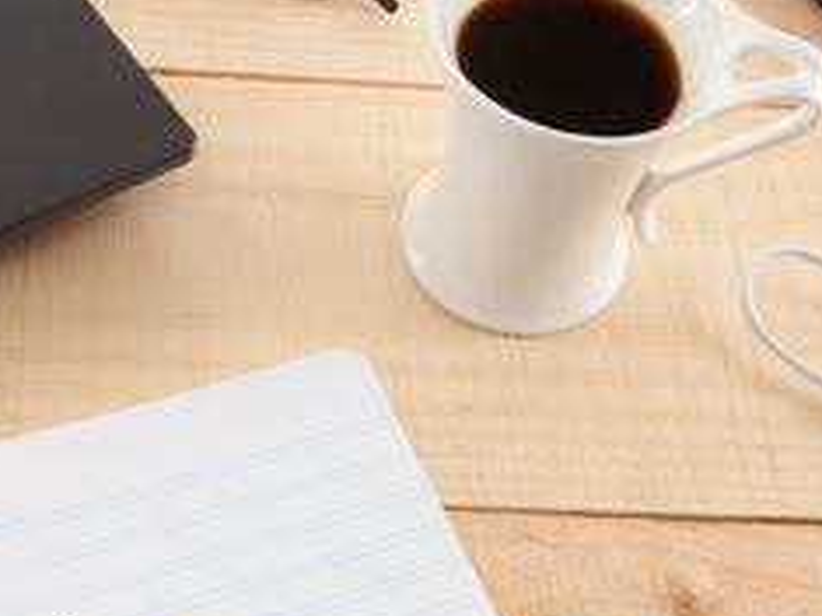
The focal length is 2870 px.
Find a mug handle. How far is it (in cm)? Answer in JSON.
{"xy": [746, 96], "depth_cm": 68.2}
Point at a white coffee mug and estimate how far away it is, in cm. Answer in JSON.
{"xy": [561, 183], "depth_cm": 70.1}
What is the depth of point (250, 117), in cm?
77.8
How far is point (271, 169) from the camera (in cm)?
76.9
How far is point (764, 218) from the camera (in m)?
0.778
